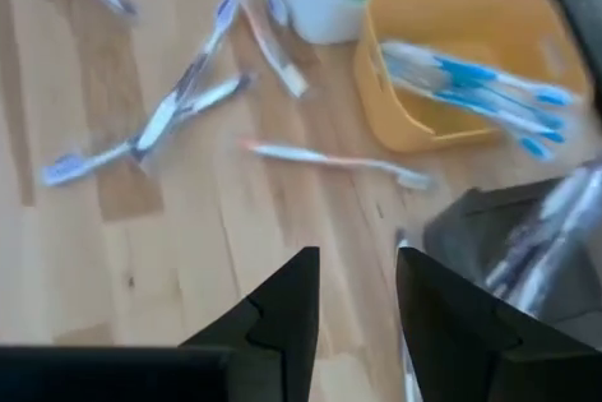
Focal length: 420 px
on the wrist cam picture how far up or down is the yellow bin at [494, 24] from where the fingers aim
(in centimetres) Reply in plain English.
In the eye-in-hand camera, the up/down gap between the gripper's aim and the yellow bin is 6.9 cm up.
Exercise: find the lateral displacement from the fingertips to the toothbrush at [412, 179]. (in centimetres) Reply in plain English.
The side-to-side move that centers the gripper on the toothbrush at [412, 179] is 7.4 cm to the right.
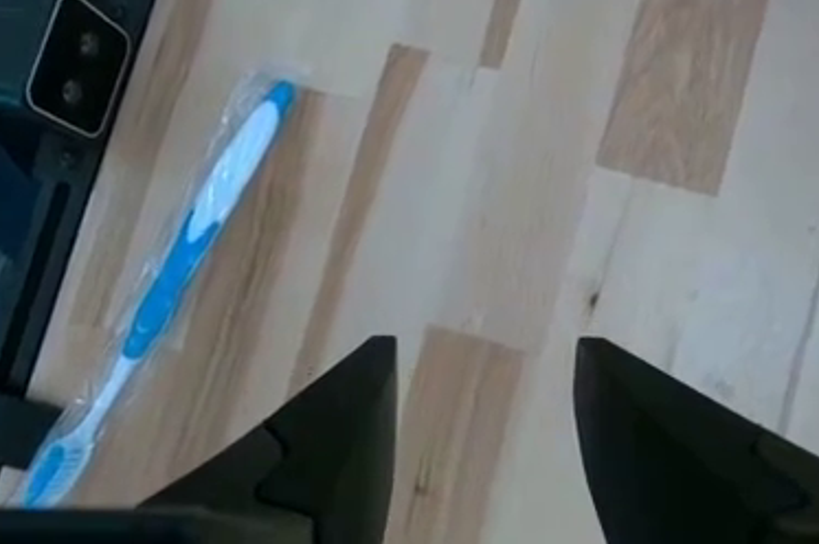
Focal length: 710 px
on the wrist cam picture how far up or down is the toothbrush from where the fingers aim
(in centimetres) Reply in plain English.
In the eye-in-hand camera, the up/down gap between the gripper's aim and the toothbrush is 11.0 cm down.
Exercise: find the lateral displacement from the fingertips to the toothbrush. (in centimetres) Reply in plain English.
The side-to-side move that centers the gripper on the toothbrush is 14.3 cm to the left.
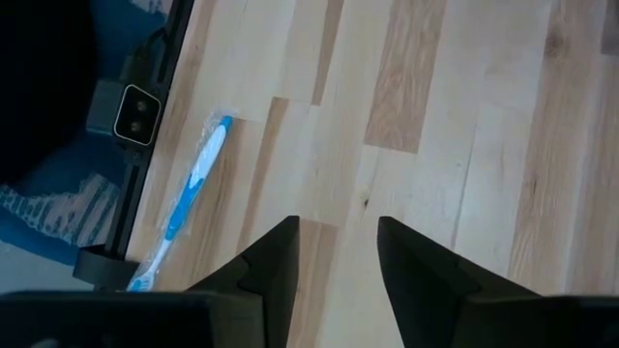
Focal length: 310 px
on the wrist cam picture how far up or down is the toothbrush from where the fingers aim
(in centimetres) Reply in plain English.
In the eye-in-hand camera, the up/down gap between the gripper's aim and the toothbrush is 12.2 cm down.
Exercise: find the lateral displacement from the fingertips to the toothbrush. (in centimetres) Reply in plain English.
The side-to-side move that centers the gripper on the toothbrush is 15.3 cm to the left.
